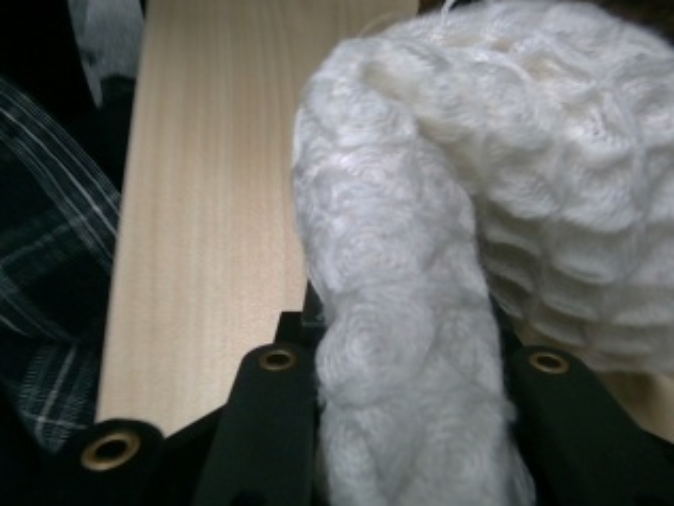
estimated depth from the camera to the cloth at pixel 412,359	6.3 centimeters.
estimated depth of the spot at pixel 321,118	8.8 centimeters.
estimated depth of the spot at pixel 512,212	8.4 centimeters.
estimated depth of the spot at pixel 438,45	8.7 centimeters.
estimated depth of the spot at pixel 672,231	8.0 centimeters.
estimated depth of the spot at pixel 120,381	13.1 centimeters.
